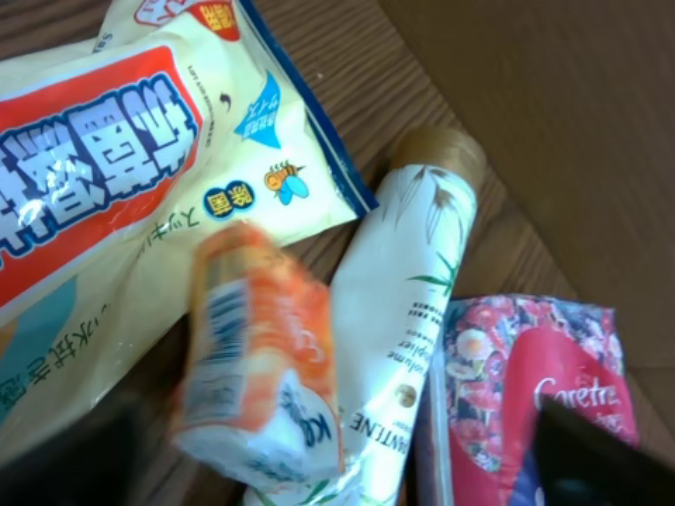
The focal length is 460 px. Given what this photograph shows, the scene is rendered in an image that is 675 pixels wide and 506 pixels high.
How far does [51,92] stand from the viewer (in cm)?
10.9

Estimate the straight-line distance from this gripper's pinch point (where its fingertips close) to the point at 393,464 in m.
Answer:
0.088

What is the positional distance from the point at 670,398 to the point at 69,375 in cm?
42.7

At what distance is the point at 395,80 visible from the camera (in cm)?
27.8

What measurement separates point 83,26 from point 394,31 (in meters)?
0.184

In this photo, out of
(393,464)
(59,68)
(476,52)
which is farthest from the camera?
(476,52)

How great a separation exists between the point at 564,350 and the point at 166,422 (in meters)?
0.173

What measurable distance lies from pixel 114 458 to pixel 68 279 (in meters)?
0.053

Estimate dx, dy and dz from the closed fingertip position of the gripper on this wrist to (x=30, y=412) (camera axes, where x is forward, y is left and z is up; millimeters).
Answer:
(16, 75, -5)

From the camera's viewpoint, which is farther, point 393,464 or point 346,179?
point 346,179

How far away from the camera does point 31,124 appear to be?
0.342ft

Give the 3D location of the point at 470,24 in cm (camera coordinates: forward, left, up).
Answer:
(26.6, -7.8, 13.4)

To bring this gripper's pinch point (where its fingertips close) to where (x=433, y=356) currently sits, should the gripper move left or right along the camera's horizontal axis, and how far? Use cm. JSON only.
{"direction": "right", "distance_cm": 4.2}

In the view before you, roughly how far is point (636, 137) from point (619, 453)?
250 millimetres

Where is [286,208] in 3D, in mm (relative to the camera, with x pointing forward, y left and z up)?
(178, 20, 17)

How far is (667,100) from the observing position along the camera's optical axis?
0.241 metres

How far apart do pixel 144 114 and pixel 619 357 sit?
0.252 metres

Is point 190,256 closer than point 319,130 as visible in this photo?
Yes

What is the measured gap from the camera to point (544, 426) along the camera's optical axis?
3.37 inches

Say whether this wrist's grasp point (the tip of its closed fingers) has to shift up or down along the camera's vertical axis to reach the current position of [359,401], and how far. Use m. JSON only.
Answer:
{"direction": "down", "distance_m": 0.019}

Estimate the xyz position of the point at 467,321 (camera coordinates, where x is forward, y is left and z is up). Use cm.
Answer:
(19.1, -5.4, -2.8)

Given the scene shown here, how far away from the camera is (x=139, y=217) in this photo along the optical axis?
0.128 m

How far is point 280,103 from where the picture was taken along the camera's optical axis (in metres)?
0.175

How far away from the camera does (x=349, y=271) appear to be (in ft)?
0.665

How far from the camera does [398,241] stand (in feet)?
0.643

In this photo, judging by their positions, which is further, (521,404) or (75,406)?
(521,404)

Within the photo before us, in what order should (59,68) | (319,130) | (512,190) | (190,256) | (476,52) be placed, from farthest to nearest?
(512,190) → (476,52) → (319,130) → (190,256) → (59,68)
